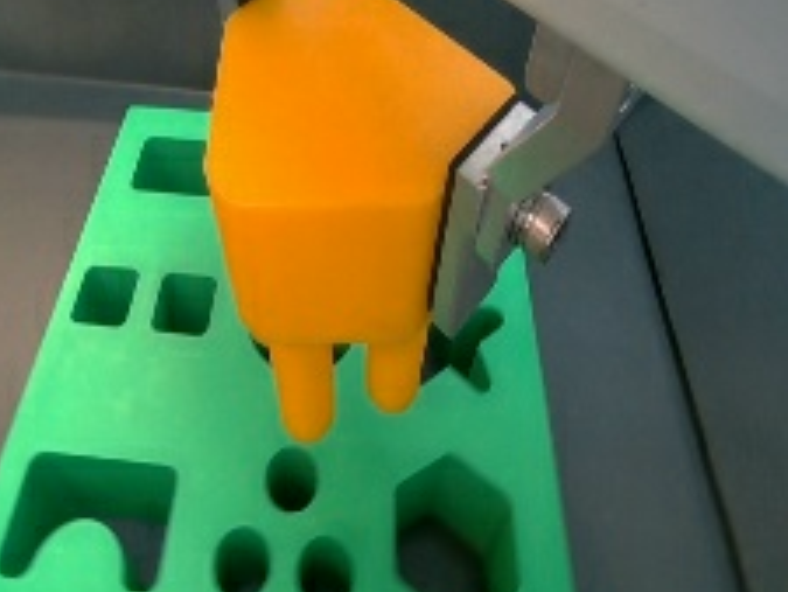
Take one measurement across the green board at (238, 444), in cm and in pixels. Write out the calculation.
Real span ≈ 23.2 cm
Opposite edges: (36, 370), (569, 565)
Span in the image = √((569 − 36)² + (565 − 370)²) = 568 px
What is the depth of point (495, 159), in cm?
10.3
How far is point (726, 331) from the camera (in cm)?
29.8
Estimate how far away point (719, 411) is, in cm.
28.6
